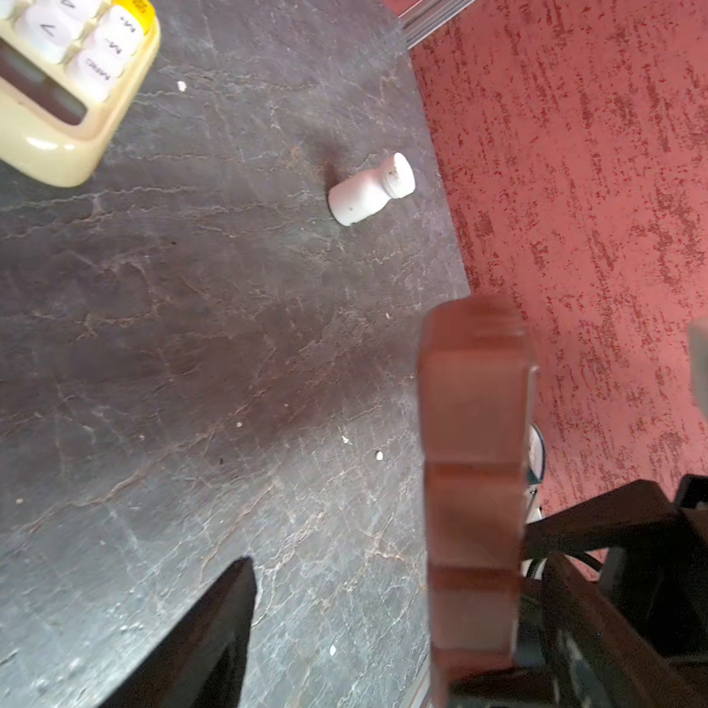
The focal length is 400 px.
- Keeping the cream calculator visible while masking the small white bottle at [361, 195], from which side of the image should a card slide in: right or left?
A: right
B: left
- A
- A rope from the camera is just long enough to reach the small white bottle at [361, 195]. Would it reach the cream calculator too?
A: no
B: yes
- B
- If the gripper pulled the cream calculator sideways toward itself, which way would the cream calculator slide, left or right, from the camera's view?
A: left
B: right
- B
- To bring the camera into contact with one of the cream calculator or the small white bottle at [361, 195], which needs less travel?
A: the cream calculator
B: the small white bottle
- A
